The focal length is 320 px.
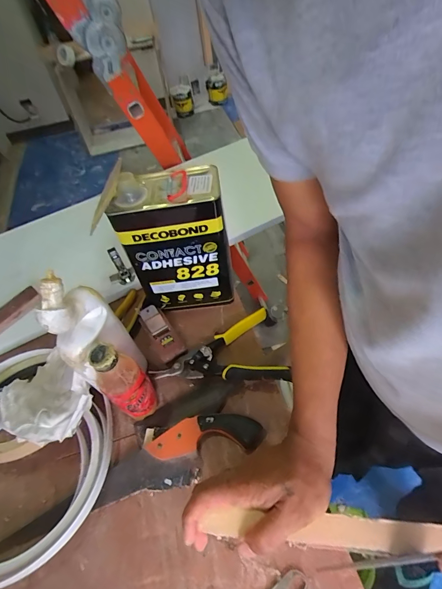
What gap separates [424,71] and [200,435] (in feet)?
1.52

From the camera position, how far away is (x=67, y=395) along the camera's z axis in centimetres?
46.7

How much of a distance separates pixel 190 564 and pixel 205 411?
7.15 inches

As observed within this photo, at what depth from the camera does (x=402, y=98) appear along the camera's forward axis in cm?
15.9

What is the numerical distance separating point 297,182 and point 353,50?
148mm

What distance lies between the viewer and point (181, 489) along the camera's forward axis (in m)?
0.45

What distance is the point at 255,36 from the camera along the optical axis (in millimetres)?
203

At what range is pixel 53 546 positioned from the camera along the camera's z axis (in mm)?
392

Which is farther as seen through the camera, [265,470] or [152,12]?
[152,12]

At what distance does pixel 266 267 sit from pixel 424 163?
1575 millimetres

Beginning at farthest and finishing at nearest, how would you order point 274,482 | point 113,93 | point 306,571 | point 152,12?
point 152,12 > point 113,93 > point 306,571 > point 274,482

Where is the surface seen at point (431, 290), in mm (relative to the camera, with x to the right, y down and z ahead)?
(122, -2, 188)

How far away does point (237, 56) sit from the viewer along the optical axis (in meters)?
0.22

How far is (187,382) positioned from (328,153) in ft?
1.40

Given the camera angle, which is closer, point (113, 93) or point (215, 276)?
point (215, 276)

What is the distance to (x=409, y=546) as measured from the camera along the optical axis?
0.902ft

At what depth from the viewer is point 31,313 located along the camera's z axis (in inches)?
25.32

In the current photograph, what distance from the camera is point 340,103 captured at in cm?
18.1

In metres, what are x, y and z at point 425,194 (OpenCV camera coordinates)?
(0.117, -0.057, 0.186)

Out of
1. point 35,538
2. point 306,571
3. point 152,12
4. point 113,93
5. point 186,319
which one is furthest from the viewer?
point 152,12

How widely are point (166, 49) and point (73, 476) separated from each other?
258.3cm

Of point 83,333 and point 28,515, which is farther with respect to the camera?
point 28,515

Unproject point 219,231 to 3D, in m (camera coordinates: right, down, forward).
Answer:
(-0.002, -0.094, 0.485)
